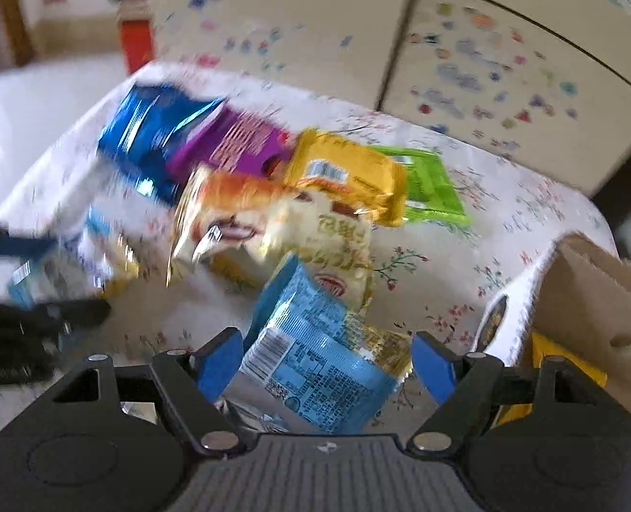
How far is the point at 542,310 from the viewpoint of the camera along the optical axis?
181mm

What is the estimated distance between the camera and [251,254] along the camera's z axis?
0.186 metres

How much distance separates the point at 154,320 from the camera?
0.195m

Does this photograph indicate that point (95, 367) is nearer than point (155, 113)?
Yes

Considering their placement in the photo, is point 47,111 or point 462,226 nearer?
point 462,226

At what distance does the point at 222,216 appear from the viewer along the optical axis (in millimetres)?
189

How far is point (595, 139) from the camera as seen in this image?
267mm

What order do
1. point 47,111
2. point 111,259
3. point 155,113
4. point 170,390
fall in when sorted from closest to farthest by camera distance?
point 170,390, point 111,259, point 155,113, point 47,111

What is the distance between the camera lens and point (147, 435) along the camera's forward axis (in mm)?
54

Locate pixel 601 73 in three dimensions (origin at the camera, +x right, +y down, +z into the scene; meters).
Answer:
(0.255, -0.164, 0.213)

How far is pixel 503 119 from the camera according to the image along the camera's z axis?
297 mm

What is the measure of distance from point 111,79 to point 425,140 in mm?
891

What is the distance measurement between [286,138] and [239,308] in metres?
0.125

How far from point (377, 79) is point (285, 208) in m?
0.197

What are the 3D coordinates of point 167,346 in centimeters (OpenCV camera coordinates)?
(-8.4, 5.2, 18.8)

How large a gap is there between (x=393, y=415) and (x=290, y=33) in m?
0.325

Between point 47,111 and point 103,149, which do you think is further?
point 47,111

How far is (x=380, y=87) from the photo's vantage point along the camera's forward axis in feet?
1.034

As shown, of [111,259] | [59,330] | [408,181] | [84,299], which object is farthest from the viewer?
[408,181]

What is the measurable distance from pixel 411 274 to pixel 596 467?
0.649 ft

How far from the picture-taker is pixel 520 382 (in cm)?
7.7

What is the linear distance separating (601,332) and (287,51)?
35.3 cm

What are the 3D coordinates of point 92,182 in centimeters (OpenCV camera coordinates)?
(-17.8, -5.8, 24.1)
